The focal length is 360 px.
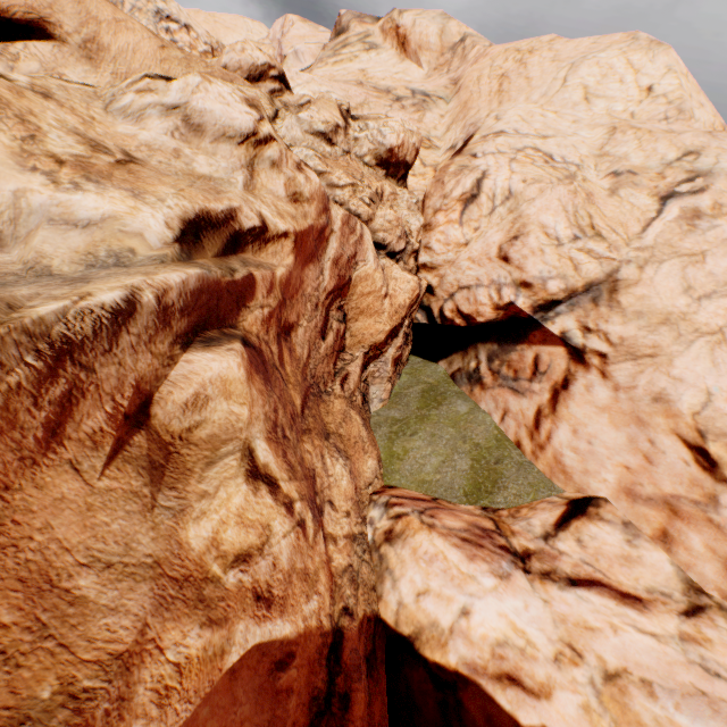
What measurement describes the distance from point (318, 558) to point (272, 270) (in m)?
5.24

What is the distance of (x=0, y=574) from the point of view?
2.32 meters

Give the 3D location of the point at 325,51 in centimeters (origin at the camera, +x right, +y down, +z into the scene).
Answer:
(-312, -2553, 2977)

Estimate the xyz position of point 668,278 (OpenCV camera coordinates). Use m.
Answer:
(8.59, -2.38, 10.23)

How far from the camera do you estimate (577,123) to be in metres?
15.2

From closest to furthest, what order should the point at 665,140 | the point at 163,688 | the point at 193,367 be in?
the point at 163,688 → the point at 193,367 → the point at 665,140

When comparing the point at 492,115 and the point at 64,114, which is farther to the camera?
the point at 492,115

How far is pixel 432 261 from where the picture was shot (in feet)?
48.3

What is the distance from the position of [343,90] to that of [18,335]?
2494 centimetres

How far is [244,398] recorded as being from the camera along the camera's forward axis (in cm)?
496

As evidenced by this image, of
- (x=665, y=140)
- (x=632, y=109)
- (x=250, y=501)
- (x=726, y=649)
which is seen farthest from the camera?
(x=632, y=109)

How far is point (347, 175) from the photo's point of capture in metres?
12.2

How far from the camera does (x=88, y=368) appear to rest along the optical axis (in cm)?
313

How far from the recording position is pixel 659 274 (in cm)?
1036

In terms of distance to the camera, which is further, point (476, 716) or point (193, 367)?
point (476, 716)

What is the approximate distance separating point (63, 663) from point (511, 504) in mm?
11351

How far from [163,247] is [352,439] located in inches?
310

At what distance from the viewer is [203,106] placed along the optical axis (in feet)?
19.8

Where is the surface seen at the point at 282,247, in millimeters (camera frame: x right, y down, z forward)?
(-1568, -2247, 7016)

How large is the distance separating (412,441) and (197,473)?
403 inches

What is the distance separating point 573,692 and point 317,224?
36.0 ft

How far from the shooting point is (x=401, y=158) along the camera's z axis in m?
14.5

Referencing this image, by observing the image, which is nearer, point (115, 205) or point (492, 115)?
point (115, 205)
